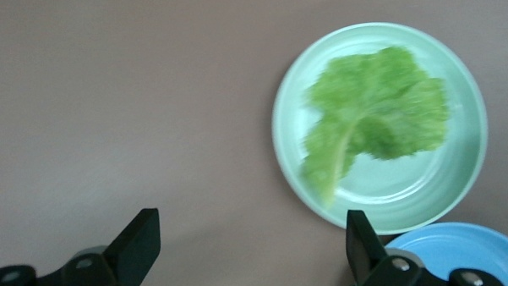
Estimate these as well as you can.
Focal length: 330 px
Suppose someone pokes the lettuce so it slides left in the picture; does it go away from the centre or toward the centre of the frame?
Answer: toward the centre
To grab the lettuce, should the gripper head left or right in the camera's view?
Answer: right
